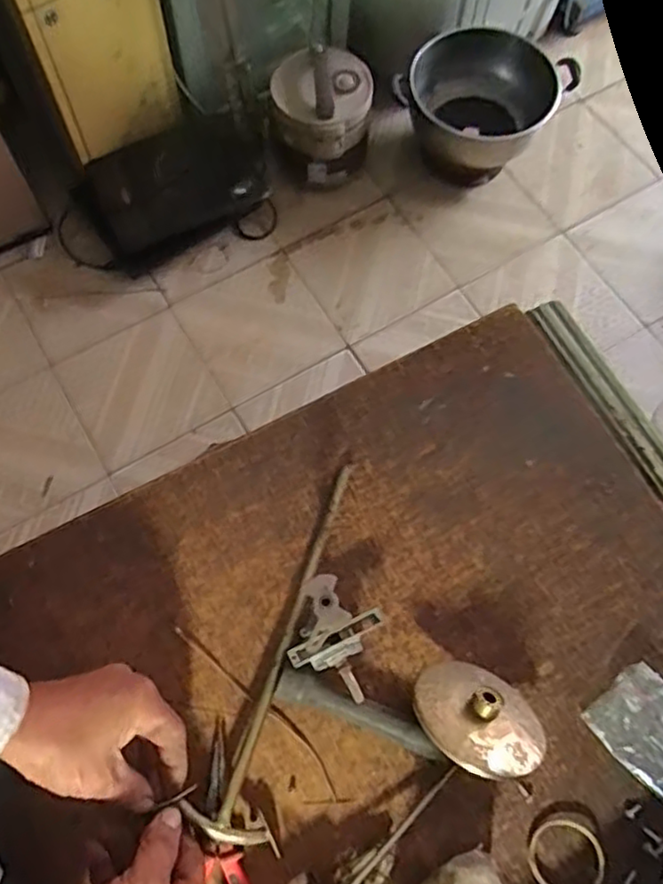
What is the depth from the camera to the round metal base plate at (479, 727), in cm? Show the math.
Opposite edges: (416, 680), (541, 764)
Physical size across the view ≈ 10.5 cm
Apparent size = √((541 − 416)² + (764 − 680)²) = 151 px
Focal length ≈ 670 px
Depth = focal length × physical size ÷ apparent size = 670 × 10.5 ÷ 151 = 46.6 cm
